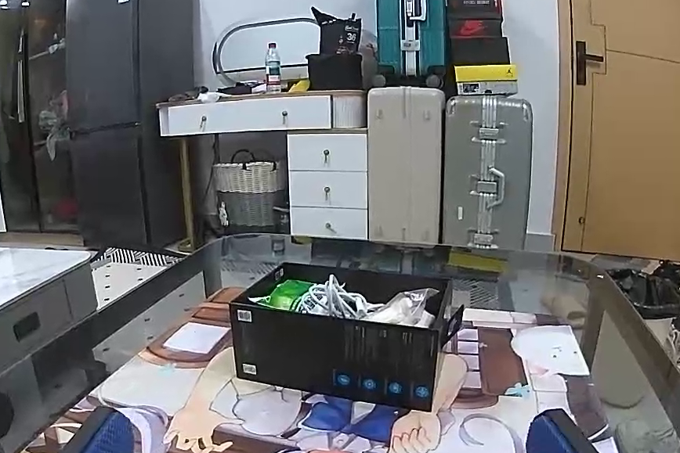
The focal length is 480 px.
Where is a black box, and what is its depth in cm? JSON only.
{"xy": [362, 361], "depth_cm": 36.9}
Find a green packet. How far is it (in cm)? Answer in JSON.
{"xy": [283, 297], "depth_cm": 41.9}
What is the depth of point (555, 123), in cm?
202.1
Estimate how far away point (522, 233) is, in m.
1.765
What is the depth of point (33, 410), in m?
0.363
